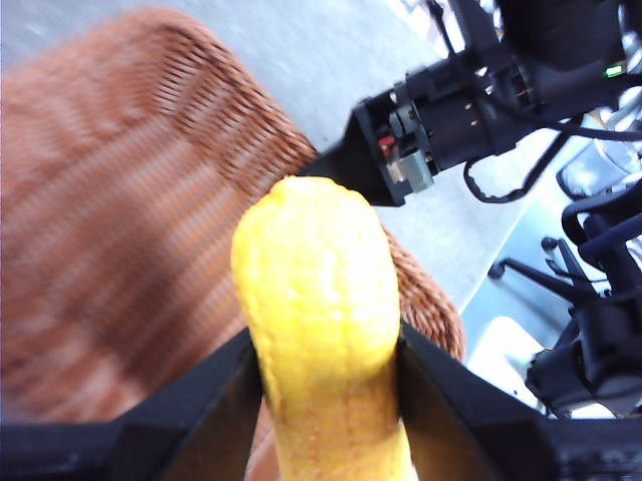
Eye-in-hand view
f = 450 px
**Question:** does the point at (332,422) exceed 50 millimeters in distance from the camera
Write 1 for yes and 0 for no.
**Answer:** 1

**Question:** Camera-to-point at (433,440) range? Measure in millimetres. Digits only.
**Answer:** 91

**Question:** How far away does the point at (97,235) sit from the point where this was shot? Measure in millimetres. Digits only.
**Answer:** 304

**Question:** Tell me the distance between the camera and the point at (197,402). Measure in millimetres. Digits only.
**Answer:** 79

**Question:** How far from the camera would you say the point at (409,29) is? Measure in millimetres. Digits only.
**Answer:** 796

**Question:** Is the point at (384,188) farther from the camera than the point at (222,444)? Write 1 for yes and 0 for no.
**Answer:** 1

